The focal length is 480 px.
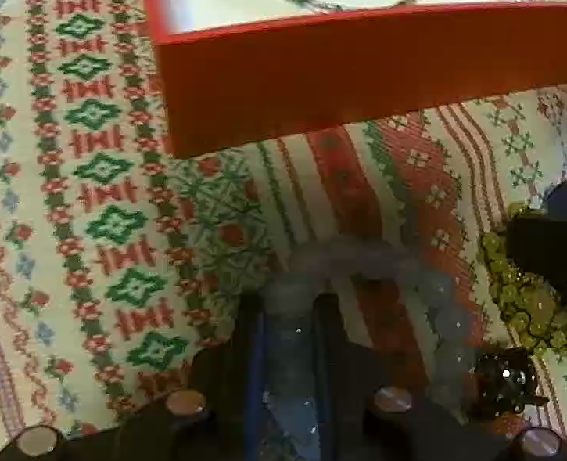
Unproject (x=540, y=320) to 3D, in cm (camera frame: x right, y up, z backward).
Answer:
(8.1, -3.0, -13.6)

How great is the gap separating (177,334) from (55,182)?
0.177ft

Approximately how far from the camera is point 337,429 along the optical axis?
0.254 feet

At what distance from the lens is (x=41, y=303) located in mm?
116

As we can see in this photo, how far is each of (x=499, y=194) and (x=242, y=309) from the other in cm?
9.1

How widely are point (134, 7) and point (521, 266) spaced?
0.484 feet

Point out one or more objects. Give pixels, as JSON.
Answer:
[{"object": "pale bracelet", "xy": [389, 279]}]

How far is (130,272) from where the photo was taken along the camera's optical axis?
12.3cm

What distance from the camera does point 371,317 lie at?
0.426 feet

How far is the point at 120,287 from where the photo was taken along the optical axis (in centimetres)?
12.2

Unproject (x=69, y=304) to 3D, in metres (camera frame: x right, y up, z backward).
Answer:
(-0.057, -0.020, -0.118)

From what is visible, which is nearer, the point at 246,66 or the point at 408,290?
the point at 246,66

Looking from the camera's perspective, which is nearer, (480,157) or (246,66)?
(246,66)

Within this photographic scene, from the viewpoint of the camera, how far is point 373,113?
13.9 centimetres

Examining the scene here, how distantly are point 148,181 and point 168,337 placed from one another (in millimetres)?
43

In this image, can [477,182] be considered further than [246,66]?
Yes

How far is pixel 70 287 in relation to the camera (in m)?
0.119

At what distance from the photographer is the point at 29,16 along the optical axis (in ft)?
0.434
